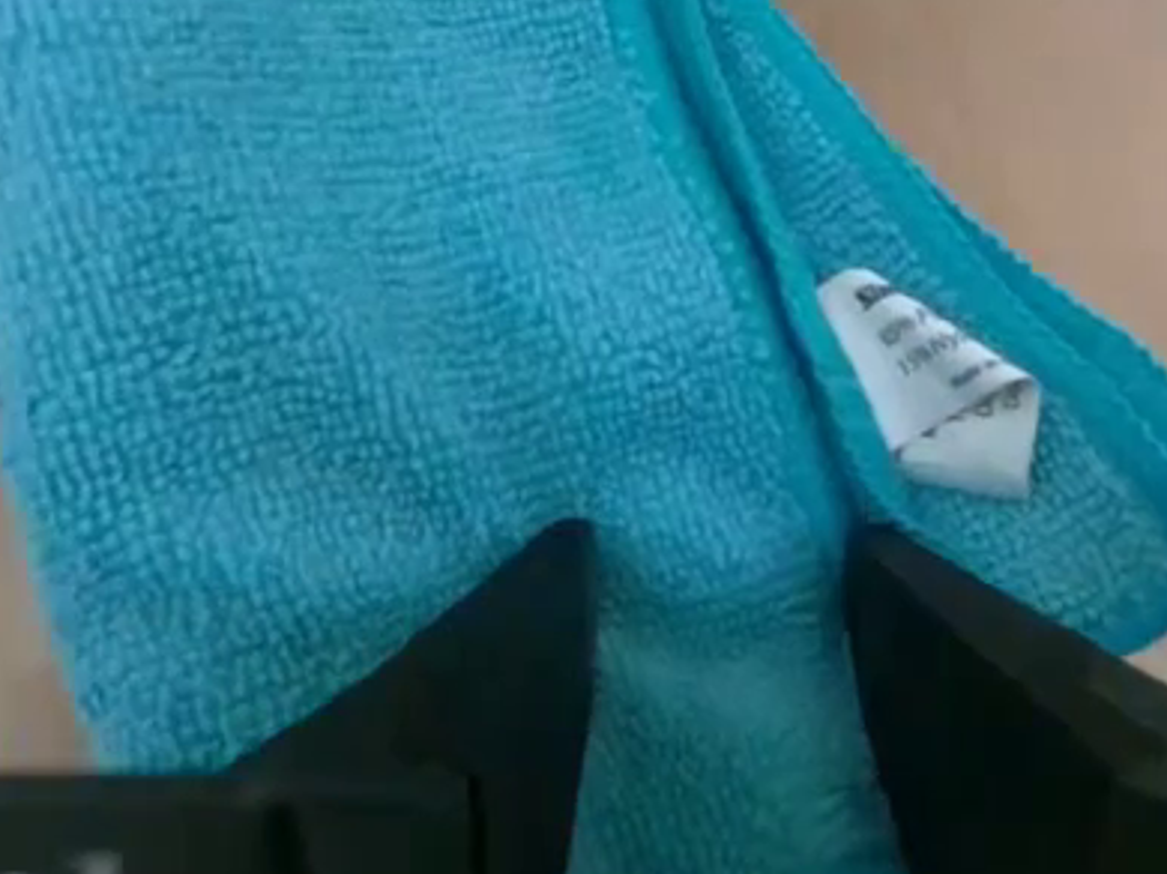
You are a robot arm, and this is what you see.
width of the white label near column 935, row 390? (Unit: centimetres) Format: JSON
Answer:
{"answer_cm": 1.6}
Please, the length of the white label near column 935, row 390? (Unit: centimetres) Format: JSON
Answer:
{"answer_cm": 2.7}
Find the distance between the white label near column 935, row 390 and the camera. (Unit: centimetres) Format: JSON
Answer:
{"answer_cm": 11.1}
